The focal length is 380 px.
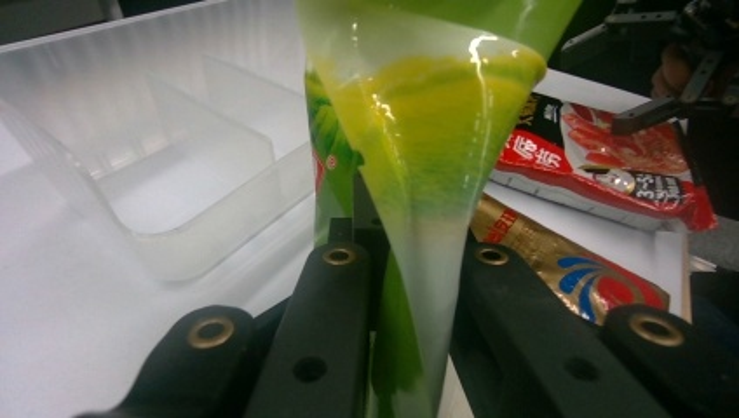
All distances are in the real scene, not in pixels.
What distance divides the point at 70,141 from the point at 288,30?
0.656 ft

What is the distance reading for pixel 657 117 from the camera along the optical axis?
0.283m

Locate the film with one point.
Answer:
[427,262]

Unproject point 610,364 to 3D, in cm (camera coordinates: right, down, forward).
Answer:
(3.3, 2.1, 5.1)

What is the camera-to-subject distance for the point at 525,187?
0.947ft

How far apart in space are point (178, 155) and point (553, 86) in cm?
40.4

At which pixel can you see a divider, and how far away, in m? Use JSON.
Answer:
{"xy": [236, 96], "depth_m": 0.301}

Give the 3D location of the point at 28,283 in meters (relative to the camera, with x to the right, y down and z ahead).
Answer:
(-0.187, 0.041, 0.207)

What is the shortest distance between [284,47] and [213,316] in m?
0.343

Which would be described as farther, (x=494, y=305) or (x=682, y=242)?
(x=682, y=242)

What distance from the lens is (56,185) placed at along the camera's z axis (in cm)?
22.7

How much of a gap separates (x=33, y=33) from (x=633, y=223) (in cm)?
187.5

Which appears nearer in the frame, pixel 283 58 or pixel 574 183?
pixel 574 183

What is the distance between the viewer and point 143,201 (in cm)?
25.9

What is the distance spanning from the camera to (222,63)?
28.7 centimetres

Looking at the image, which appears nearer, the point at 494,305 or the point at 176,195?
the point at 494,305

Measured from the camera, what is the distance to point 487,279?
7.1cm

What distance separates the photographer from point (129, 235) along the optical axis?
173 millimetres

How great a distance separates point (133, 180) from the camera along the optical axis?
0.273 meters
